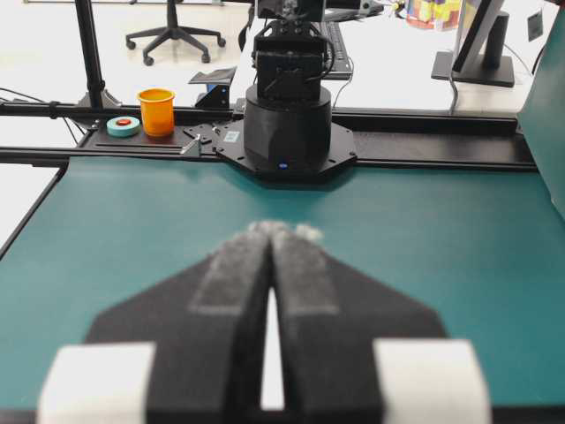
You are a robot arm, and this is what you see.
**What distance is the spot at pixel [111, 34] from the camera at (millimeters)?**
4022 millimeters.

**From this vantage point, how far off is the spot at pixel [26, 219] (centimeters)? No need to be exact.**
69 centimeters.

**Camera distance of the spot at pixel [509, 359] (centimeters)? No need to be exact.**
51 centimeters.

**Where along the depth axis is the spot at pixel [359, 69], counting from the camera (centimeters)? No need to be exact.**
131 centimeters.

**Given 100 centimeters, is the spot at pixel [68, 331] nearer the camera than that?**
Yes.

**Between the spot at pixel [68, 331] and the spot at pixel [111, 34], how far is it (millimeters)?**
3897 millimeters.

